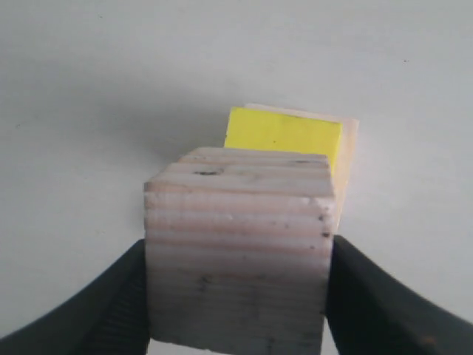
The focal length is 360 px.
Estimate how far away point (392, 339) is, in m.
0.070
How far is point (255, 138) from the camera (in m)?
0.197
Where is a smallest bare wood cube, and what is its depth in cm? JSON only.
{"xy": [239, 221], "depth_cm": 9.1}
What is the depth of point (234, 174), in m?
0.102
